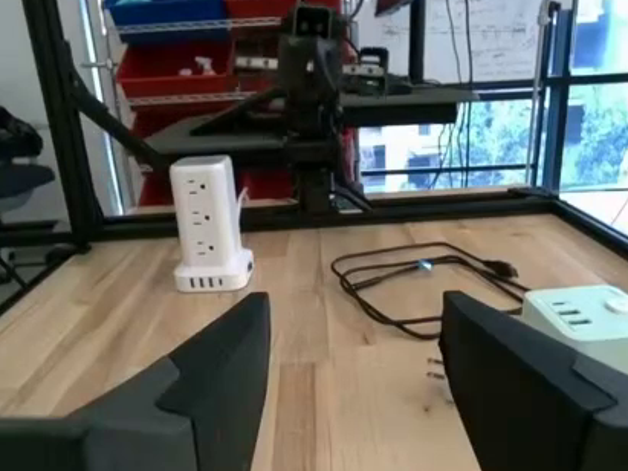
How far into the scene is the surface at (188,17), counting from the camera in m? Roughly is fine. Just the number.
2.4

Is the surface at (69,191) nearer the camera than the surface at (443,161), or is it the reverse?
surface at (69,191)

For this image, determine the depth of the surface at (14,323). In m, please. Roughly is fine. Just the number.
0.5

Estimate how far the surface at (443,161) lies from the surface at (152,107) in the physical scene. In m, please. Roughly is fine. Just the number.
2.1

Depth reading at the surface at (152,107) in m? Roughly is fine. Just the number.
2.5

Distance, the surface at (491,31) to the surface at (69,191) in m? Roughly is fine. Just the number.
3.2

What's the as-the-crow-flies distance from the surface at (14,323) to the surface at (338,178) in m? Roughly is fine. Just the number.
0.5

